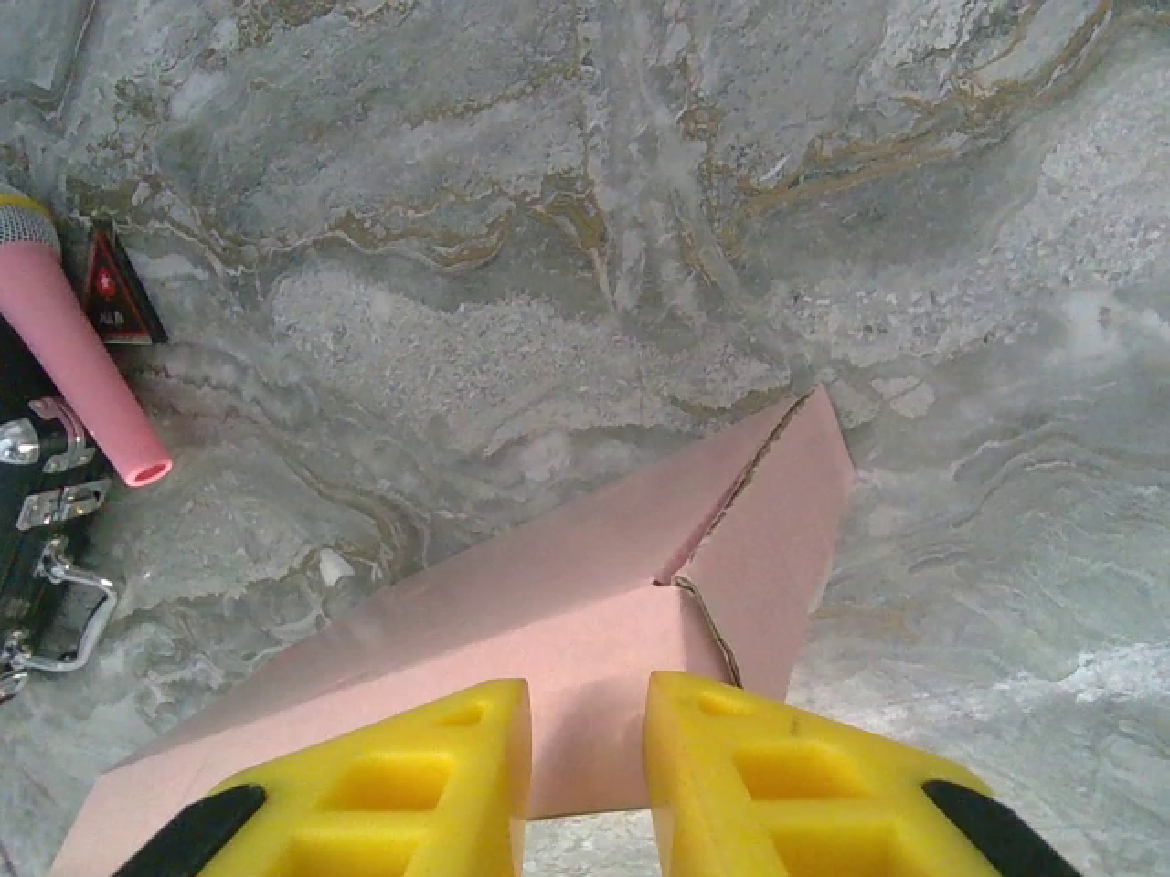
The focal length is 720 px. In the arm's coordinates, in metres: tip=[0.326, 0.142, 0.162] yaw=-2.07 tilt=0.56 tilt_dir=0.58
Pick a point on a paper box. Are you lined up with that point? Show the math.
Paper box: at (691, 565)
Going straight down, the gripper lands at: (680, 622)
Offset right in the image ~ -0.001 m
Offset up in the image ~ 0.008 m
Image right, in the arm's axes = (cos(yaw), sin(yaw)) = (cos(-2.07), sin(-2.07)) = (-0.479, -0.878)
Image up, in the arm's axes = (-sin(yaw), cos(yaw)) = (0.878, -0.479)
Move = offset right * image right + offset up * image up = -0.001 * (-0.479, -0.878) + 0.008 * (0.878, -0.479) = (0.008, -0.003) m
New position = tip + move = (0.326, 0.142) + (0.008, -0.003) = (0.334, 0.139) m
Distance to move = sqrt(0.008**2 + (-0.003)**2) = 0.009 m
Lined up (within 0.02 m)? 0.009 < 0.02, so yes
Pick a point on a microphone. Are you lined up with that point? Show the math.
Microphone: at (39, 302)
Going straight down, the gripper lands at: (680, 622)
Offset right in the image ~ -0.363 m
Offset up in the image ~ 0.060 m
Image right, in the arm's axes = (cos(yaw), sin(yaw)) = (cos(-2.07), sin(-2.07)) = (-0.479, -0.878)
Image up, in the arm's axes = (-sin(yaw), cos(yaw)) = (0.878, -0.479)
Move = offset right * image right + offset up * image up = -0.363 * (-0.479, -0.878) + 0.060 * (0.878, -0.479) = (0.227, 0.290) m
New position = tip + move = (0.326, 0.142) + (0.227, 0.290) = (0.553, 0.432) m
Distance to move = sqrt(0.227**2 + 0.290**2) = 0.368 m
Lined up (within 0.02 m)? 0.368 >= 0.02, so no
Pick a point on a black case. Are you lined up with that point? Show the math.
Black case: at (55, 475)
Going straight down, the gripper lands at: (680, 622)
Offset right in the image ~ -0.358 m
Offset up in the image ~ -0.024 m, ignoring height (the point only appears above the landing spot because of the viewpoint)
Image right, in the arm's axes = (cos(yaw), sin(yaw)) = (cos(-2.07), sin(-2.07)) = (-0.479, -0.878)
Image up, in the arm's axes = (-sin(yaw), cos(yaw)) = (0.878, -0.479)
Move = offset right * image right + offset up * image up = -0.358 * (-0.479, -0.878) + (-0.024) * (0.878, -0.479) = (0.150, 0.326) m
New position = tip + move = (0.326, 0.142) + (0.150, 0.326) = (0.476, 0.468) m
Distance to move = sqrt(0.150**2 + 0.326**2) = 0.359 m
Lined up (within 0.02 m)? 0.359 >= 0.02, so no
